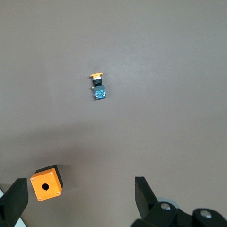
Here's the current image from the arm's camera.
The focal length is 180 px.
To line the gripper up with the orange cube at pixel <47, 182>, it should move twelve centimetres left and nineteen centimetres down.
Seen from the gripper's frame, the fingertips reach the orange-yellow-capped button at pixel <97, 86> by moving three centimetres right, ten centimetres up and forty centimetres forward.
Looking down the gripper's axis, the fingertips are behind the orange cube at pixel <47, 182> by thirty-six centimetres.
